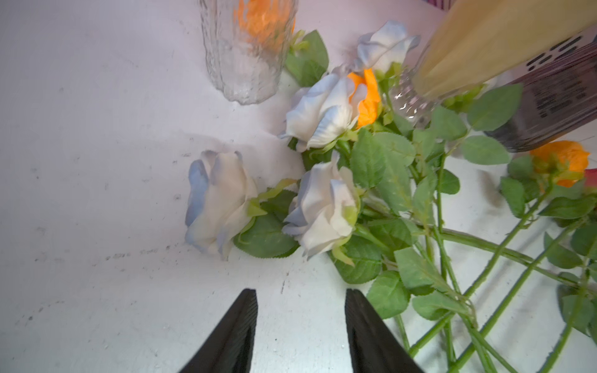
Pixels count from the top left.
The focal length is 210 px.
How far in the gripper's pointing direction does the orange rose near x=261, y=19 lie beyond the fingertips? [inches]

About 4.8 in.

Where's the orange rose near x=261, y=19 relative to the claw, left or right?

From what I can see, left.

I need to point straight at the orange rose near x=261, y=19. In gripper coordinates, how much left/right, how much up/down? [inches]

Go 1.0 in to the left and 4.7 in up.

